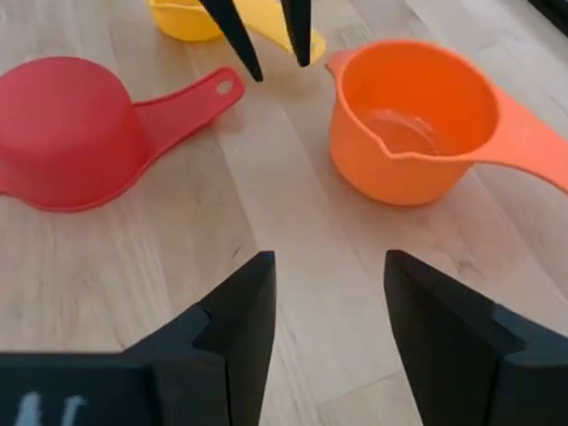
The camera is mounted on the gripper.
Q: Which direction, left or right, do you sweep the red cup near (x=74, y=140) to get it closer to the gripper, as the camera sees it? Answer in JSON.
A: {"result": "right"}
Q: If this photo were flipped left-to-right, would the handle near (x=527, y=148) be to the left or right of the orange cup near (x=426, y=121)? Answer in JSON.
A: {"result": "left"}
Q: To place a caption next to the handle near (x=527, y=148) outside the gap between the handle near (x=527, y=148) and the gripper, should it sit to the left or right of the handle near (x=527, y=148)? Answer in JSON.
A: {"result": "right"}
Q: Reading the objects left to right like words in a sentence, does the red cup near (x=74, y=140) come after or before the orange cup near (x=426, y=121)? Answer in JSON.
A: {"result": "before"}
